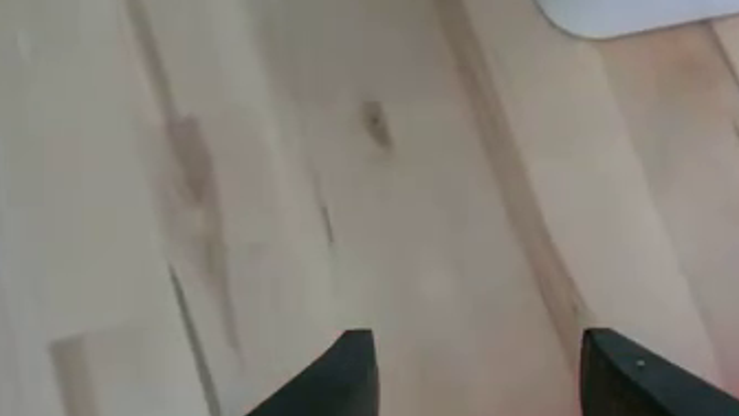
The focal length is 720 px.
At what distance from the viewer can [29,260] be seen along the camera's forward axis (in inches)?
9.77

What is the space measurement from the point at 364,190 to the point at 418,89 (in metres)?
0.04

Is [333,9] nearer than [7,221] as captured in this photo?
No

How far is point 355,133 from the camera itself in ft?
0.87

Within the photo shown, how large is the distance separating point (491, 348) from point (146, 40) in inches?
6.55

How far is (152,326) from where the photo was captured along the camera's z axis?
24.4 cm

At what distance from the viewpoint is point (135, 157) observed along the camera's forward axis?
25.9cm

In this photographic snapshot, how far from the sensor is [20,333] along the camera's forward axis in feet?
0.79

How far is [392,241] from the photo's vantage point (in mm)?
255

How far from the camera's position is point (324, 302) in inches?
9.78

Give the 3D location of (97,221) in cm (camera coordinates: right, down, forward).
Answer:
(-9.2, 0.5, 25.2)

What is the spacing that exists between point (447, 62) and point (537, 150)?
0.156ft

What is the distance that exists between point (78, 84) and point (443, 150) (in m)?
0.13

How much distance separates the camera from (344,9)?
277mm

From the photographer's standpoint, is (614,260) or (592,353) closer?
(592,353)

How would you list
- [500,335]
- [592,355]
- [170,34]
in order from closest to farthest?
1. [592,355]
2. [500,335]
3. [170,34]

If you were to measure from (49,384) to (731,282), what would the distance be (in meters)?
0.24

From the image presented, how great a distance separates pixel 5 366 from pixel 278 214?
0.329 feet

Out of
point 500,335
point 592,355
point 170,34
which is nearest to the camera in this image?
point 592,355

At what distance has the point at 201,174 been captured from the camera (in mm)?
258

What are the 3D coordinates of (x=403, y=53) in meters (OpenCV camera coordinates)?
(0.013, -0.058, 0.273)

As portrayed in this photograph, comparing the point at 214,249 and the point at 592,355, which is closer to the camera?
the point at 592,355

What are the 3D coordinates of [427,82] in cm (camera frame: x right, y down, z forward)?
(2.2, -4.7, 27.1)
